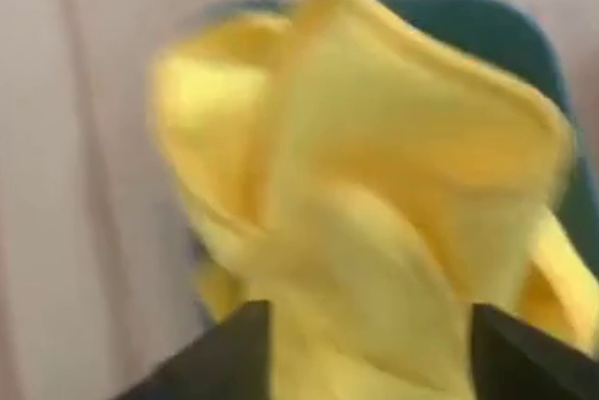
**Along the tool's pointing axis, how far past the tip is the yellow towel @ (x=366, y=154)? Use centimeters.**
Close to 6.2cm.

